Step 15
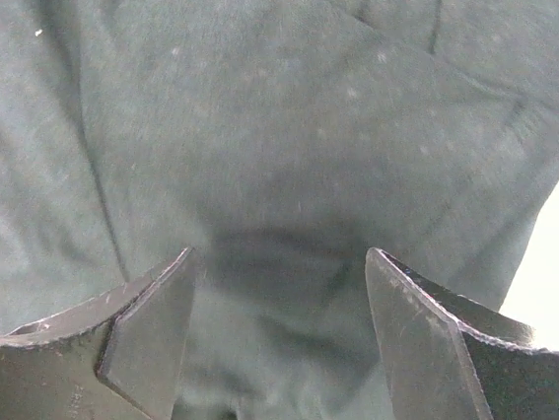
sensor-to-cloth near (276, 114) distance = 0.156 m
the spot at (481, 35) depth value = 0.135 m
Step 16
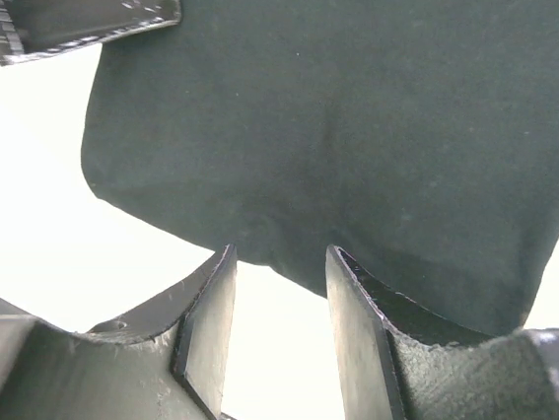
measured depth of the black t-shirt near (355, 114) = 0.184 m
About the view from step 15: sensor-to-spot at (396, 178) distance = 0.155 m
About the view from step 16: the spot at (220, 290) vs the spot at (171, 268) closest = The spot at (220, 290)
